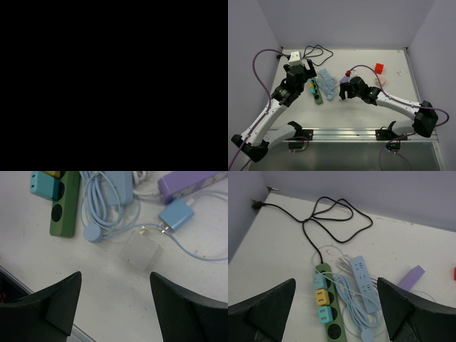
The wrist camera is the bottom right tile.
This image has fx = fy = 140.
Advance the TCP 10 cm along its approach direction: would it remain short of the green strip near (324, 268)? Yes or no? Yes.
What's the range from the camera to the pale blue power strip near (363, 282)? About 42.1 cm.
Sideways adjustment for the green strip near (324, 268)? 5.4 cm left.
